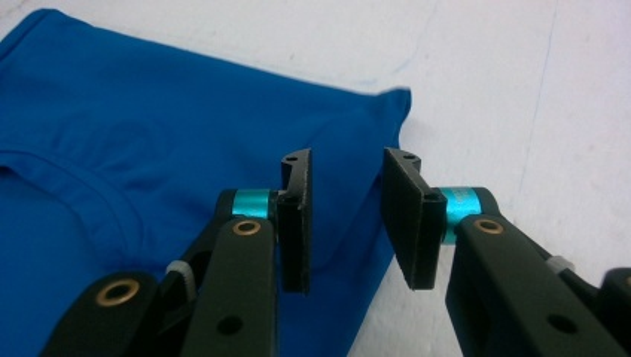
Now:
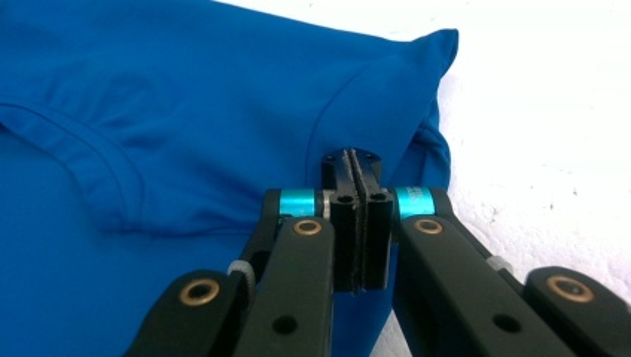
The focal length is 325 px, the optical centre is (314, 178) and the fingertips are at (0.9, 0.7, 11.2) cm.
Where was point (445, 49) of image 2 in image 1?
[400, 105]
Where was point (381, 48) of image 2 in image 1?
[350, 101]
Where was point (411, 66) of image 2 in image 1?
[372, 118]
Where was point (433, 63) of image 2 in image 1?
[390, 116]
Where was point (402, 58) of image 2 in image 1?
[365, 111]
